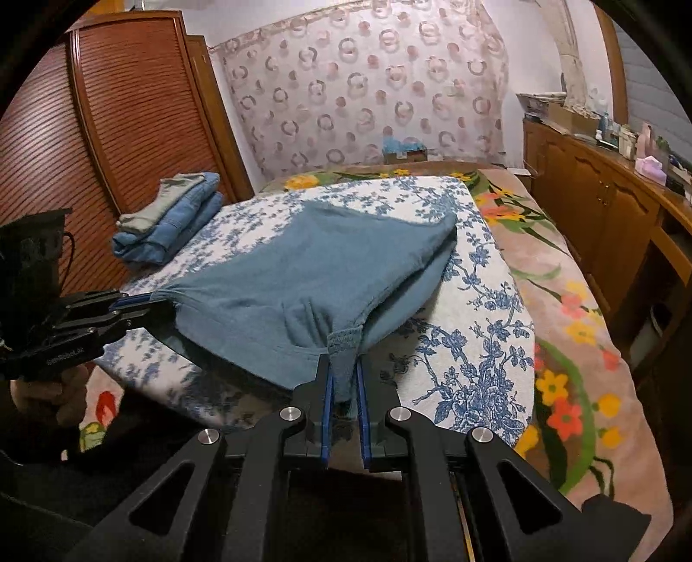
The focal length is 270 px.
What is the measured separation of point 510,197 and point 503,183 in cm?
18.3

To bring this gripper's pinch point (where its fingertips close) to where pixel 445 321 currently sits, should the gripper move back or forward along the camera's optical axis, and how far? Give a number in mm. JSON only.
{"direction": "forward", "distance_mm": 87}

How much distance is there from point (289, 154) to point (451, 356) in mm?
2344

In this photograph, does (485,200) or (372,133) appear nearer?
(485,200)

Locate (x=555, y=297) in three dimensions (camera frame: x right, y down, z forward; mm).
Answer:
(518, -16, 512)

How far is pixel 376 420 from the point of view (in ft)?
0.25

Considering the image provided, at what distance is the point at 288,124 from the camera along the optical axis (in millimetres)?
1855

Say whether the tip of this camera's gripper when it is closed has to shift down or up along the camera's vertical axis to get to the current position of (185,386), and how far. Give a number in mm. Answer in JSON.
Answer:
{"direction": "down", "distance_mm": 45}

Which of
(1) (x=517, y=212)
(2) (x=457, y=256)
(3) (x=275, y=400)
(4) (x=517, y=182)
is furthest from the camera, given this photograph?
(4) (x=517, y=182)

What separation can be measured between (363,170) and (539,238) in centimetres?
99.9

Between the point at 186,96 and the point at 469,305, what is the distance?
1540mm

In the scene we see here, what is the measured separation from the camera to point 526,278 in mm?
579

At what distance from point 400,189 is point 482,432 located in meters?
0.45

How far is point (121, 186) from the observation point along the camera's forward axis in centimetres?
70.4

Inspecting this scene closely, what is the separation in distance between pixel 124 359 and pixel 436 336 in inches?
14.86

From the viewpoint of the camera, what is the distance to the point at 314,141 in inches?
76.00

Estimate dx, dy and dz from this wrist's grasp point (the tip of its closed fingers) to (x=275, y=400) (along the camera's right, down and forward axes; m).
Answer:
(-0.053, 0.040, 0.071)

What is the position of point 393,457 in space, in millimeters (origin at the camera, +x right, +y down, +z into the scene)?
(14, 42, 65)

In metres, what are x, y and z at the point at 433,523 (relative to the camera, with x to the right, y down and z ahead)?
(0.018, 0.045, 0.039)

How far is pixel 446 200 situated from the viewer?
1.234ft

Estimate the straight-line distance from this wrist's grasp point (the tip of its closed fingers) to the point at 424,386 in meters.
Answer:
0.08

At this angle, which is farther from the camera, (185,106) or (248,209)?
(185,106)

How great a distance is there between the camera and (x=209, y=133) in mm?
1106

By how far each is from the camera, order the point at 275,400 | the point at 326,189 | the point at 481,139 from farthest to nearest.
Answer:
the point at 481,139
the point at 326,189
the point at 275,400

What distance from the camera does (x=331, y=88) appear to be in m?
1.59

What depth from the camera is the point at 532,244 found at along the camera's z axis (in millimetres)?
667

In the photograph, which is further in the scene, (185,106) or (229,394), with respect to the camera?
(185,106)
